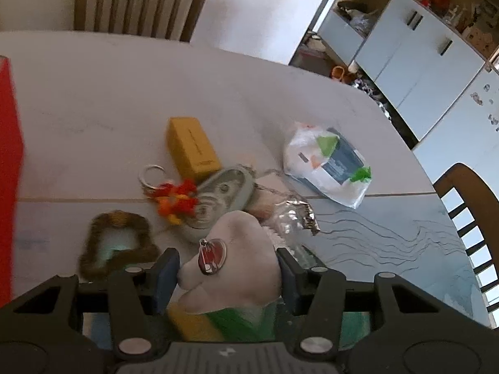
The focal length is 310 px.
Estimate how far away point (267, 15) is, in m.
1.13
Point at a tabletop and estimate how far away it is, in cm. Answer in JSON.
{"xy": [97, 104], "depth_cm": 32.5}
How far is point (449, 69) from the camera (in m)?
1.56
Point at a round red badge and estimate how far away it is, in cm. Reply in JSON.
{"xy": [212, 256], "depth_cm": 13.0}
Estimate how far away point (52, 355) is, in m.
0.05
